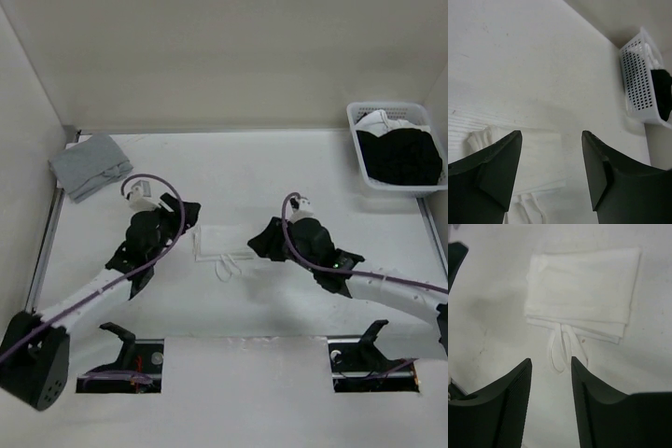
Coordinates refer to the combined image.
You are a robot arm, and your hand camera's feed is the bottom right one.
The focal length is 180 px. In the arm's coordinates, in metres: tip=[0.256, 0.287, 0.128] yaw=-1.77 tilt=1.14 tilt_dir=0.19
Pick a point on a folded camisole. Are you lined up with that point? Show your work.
Folded camisole: pixel (584, 289)
Where the gripper would land, going straight down: (606, 360)
Offset right in the image: about -0.024 m
Offset up in the image: about 0.096 m
Image right, in the arm's axes = (cos(yaw), sin(yaw)) = (cos(-1.77), sin(-1.77)) = (-0.198, -0.980)
Image up, in the arm's axes = (-sin(yaw), cos(yaw)) = (0.980, -0.198)
Move = offset right * image right + offset up * image up = -0.024 * (-0.198, -0.980) + 0.096 * (0.980, -0.198) = (0.099, 0.005) m
New position = tip + move = (0.256, 0.287) + (0.099, 0.005) = (0.355, 0.292) m
Length of the move = sqrt(0.099^2 + 0.005^2) = 0.099 m
Lined up (within 0.02 m)? 0.099 >= 0.02, so no
